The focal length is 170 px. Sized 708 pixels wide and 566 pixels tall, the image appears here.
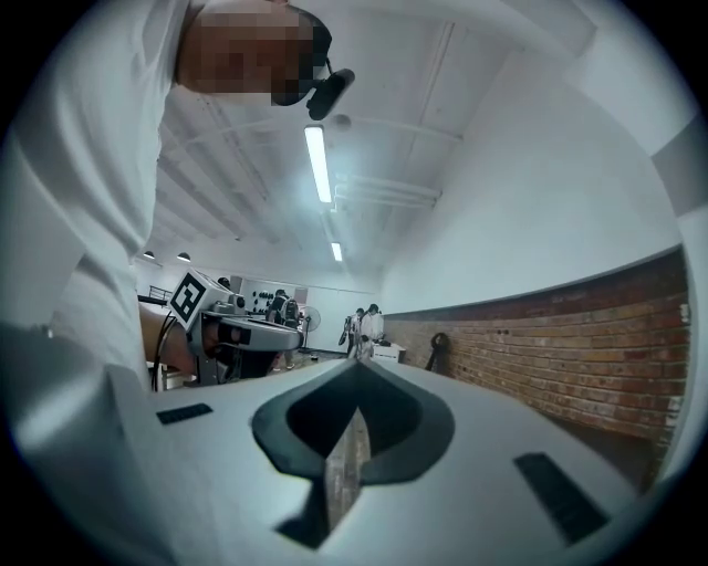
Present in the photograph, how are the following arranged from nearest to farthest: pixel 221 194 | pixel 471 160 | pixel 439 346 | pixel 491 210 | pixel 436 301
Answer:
pixel 491 210 < pixel 471 160 < pixel 439 346 < pixel 436 301 < pixel 221 194

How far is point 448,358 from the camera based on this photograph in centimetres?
155.3

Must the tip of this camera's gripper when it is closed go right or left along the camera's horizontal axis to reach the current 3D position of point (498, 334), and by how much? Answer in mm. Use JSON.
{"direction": "right", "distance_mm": 1041}

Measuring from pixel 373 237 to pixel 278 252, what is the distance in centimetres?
323.6

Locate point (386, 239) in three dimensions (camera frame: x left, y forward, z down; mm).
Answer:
(-705, 3929, -933)

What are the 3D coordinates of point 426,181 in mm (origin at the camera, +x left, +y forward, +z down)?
(-989, 2105, -1379)

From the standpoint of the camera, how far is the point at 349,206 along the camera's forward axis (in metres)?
2.710

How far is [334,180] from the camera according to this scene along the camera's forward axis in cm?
212.6

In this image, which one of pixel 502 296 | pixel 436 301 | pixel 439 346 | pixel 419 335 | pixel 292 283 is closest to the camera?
pixel 502 296

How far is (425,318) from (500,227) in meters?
1.667

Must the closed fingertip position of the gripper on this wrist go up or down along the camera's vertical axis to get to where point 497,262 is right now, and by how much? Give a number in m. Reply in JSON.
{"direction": "up", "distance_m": 0.159}

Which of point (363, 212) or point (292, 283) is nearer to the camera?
point (363, 212)

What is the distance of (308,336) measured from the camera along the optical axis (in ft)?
16.048

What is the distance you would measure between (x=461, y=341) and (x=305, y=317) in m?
4.446

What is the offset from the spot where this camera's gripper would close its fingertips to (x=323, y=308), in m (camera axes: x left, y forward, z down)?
(1.025, 4.913, 0.895)

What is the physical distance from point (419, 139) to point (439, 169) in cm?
50.7

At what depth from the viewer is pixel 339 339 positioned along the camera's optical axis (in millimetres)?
4880

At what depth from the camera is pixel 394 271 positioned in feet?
13.366

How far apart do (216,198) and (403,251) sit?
4750 mm

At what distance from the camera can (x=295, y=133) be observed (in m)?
1.789

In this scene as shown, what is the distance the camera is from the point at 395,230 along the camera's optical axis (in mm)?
3487

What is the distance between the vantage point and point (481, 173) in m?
1.078

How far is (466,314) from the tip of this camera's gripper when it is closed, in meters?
1.689

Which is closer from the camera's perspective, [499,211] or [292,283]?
[499,211]

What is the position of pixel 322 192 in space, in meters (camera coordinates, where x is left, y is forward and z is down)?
(0.510, 2.274, -1.251)

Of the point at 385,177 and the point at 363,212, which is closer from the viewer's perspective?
the point at 385,177

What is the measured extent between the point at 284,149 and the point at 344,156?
3.168 ft
